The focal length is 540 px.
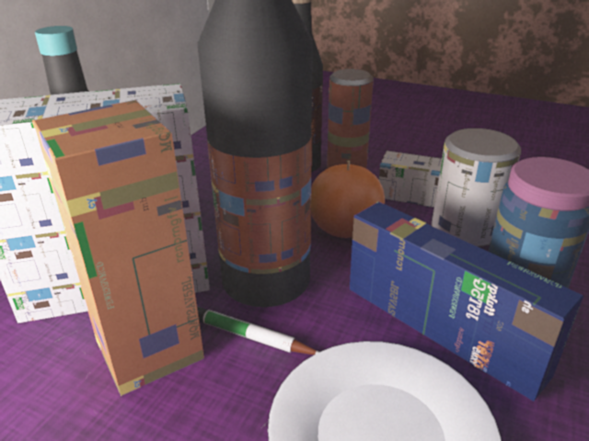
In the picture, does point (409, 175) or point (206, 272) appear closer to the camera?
point (206, 272)

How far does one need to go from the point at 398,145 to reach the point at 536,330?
45.3 centimetres

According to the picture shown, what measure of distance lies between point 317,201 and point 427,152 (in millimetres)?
282

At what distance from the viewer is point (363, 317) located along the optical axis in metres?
0.488

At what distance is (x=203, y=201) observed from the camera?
0.661 metres

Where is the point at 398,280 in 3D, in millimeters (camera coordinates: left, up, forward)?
(-90, -52, 464)

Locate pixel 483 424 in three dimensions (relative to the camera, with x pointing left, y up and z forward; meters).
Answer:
(-0.133, -0.144, 0.377)

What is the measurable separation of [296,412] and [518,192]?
240 mm

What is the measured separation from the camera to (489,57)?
94.4 cm

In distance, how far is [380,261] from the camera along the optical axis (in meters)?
0.471

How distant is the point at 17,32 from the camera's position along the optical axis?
2.500 feet

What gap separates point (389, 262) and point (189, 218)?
0.589 ft

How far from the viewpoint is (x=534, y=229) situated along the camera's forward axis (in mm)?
418

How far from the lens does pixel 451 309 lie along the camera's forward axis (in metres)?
0.432

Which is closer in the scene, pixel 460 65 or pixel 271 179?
pixel 271 179

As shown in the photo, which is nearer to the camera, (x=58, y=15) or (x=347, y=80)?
(x=347, y=80)

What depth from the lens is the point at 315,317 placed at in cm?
48.8

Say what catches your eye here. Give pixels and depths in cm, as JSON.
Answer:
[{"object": "jar", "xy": [543, 218], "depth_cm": 40.9}, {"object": "marker", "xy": [253, 332], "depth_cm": 45.8}, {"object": "can", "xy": [473, 183], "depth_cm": 53.1}, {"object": "box", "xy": [463, 297], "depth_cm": 41.8}]
